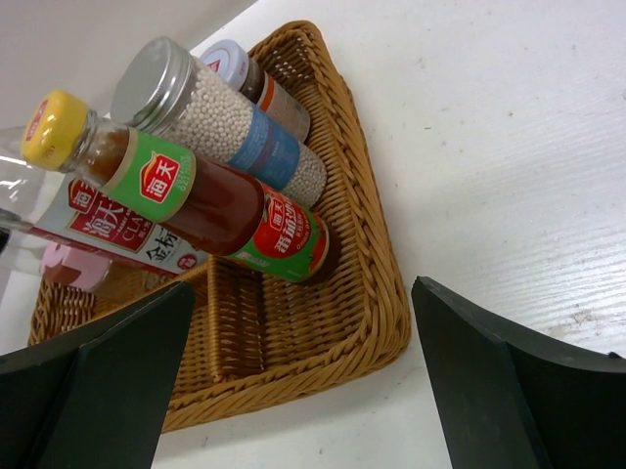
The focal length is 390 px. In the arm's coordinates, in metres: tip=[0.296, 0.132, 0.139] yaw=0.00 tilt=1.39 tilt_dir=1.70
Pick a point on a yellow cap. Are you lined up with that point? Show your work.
Yellow cap: pixel (53, 131)
Where the gripper would land if lowered vertically: (371, 319)
Gap right in the picture ≈ -0.062 m
Gap up in the picture ≈ 0.054 m
Picture right, in the arm's axes = (cos(yaw), sin(yaw)) = (cos(0.00), sin(0.00)) = (1.000, 0.000)
Picture up, in the arm's axes = (-sin(yaw), cos(yaw)) = (0.000, 1.000)
Move = gap right * picture right + gap up * picture up = -0.062 * (1.000, 0.000) + 0.054 * (0.000, 1.000) = (-0.062, 0.054) m
New position = tip + move = (0.296, 0.132) + (-0.062, 0.054) = (0.234, 0.186) m
Length of the move = sqrt((-0.062)^2 + 0.054^2) = 0.082 m
Lined up (within 0.02 m)? 0.082 >= 0.02, so no
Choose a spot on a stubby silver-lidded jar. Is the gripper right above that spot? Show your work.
Stubby silver-lidded jar: pixel (170, 97)
Where the gripper would land if lowered vertically: (371, 319)
Gap right in the picture ≈ -0.061 m
Gap up in the picture ≈ 0.109 m
Picture right, in the arm's axes = (cos(yaw), sin(yaw)) = (cos(0.00), sin(0.00)) = (1.000, 0.000)
Picture up, in the arm's axes = (-sin(yaw), cos(yaw)) = (0.000, 1.000)
Move = gap right * picture right + gap up * picture up = -0.061 * (1.000, 0.000) + 0.109 * (0.000, 1.000) = (-0.061, 0.109) m
New position = tip + move = (0.296, 0.132) + (-0.061, 0.109) = (0.235, 0.241) m
Length of the move = sqrt((-0.061)^2 + 0.109^2) = 0.125 m
Lined up (within 0.02 m)? 0.125 >= 0.02, so no
